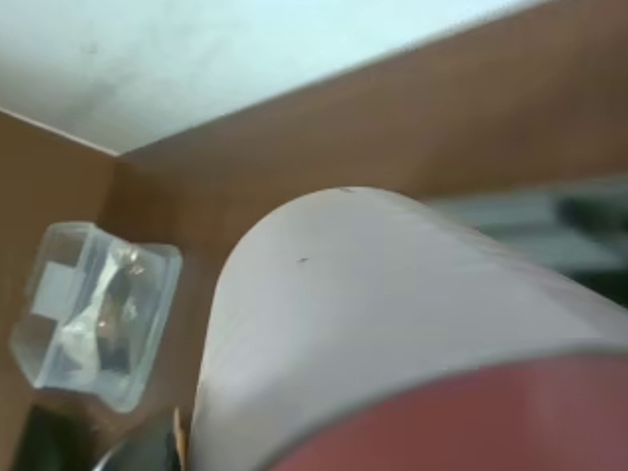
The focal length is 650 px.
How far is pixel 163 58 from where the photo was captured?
611 mm

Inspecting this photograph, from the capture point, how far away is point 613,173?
301 mm

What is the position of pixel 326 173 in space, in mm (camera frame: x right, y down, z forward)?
(8, -47, 500)

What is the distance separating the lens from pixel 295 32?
492mm

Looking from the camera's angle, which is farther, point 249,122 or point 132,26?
point 249,122

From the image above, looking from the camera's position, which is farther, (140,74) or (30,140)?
(30,140)

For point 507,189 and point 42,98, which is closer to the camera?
point 507,189

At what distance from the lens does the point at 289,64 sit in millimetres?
551

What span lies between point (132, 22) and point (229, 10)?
120 mm

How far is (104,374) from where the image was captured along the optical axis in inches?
26.86

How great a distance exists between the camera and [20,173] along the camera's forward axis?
1.034m

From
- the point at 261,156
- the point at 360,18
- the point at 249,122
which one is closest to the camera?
the point at 360,18

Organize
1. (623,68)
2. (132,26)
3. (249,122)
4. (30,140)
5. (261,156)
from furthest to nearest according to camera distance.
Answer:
(30,140), (249,122), (261,156), (132,26), (623,68)

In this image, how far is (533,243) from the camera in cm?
22.3

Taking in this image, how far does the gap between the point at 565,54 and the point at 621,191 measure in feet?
0.628

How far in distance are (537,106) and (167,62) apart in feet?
1.263

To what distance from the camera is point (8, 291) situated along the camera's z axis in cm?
102.9

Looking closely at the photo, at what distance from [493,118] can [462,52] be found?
0.213 ft

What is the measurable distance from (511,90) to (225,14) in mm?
230

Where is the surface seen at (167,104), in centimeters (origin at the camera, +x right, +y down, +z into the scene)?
(-17.4, -15.6, 74.8)

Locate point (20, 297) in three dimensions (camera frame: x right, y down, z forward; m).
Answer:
(-0.501, 0.107, 1.039)

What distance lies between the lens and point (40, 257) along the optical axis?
2.962ft

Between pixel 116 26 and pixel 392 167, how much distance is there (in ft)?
0.987
